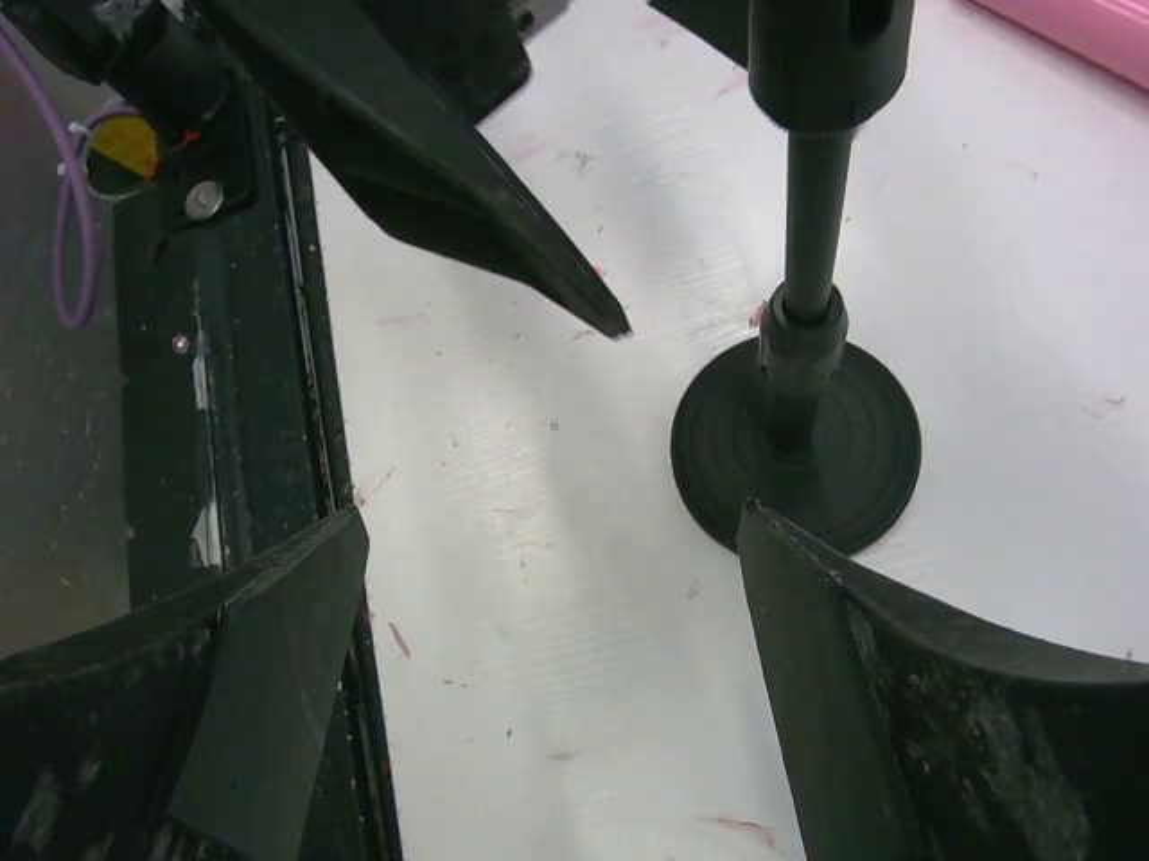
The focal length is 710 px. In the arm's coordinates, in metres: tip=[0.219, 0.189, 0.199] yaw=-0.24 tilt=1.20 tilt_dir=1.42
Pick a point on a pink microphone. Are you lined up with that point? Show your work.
Pink microphone: at (1106, 31)
Where the gripper would land, going straight down: (665, 599)
Gap right in the image: about 0.219 m
Gap up in the image: about 0.243 m
Image right, in the arm's axes = (cos(yaw), sin(yaw)) = (cos(-0.24), sin(-0.24)) = (0.971, -0.238)
Image up, in the arm's axes = (-sin(yaw), cos(yaw)) = (0.238, 0.971)
Move = gap right * image right + gap up * image up = 0.219 * (0.971, -0.238) + 0.243 * (0.238, 0.971) = (0.270, 0.184) m
Target = tip + move = (0.219, 0.189) + (0.270, 0.184) = (0.489, 0.373) m
Distance to move = sqrt(0.270^2 + 0.184^2) = 0.327 m
Lined up (within 0.02 m)? 0.327 >= 0.02, so no
